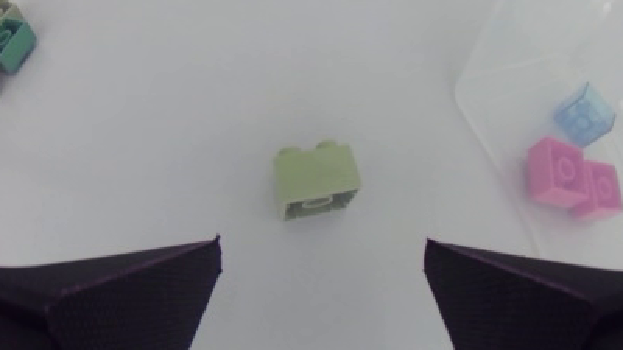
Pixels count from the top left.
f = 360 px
Q: Please tell me the depth of the counter seen at (232,36) as seen from the camera. In centimeters, please. Format: JSON
A: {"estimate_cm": 19.3}
Q: What depth would a depth sensor at the camera report for the light green brick seen at (316,187)? In centimeters, please. Format: JSON
A: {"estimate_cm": 13.3}
Q: Give me the depth of the point at (192,282). In centimeters, please. Format: JSON
A: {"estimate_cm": 8.8}
Q: Is the point at (461,148) in excess of 27 cm from the lens? Format: JSON
A: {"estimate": false}
Q: Can you tell how far the point at (390,297) is from the camera? In centimeters, please. Format: JSON
A: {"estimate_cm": 15.0}
Q: What is the distance between the camera and the point at (274,241)? In centimeters, please. Format: JSON
A: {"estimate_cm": 15.4}
Q: How far back from the lens is the point at (503,189)? In centimeters, please. Format: JSON
A: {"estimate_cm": 17.6}
Q: So how far away from us is the point at (217,55) in this picture? In centimeters, please. Format: JSON
A: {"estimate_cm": 18.7}
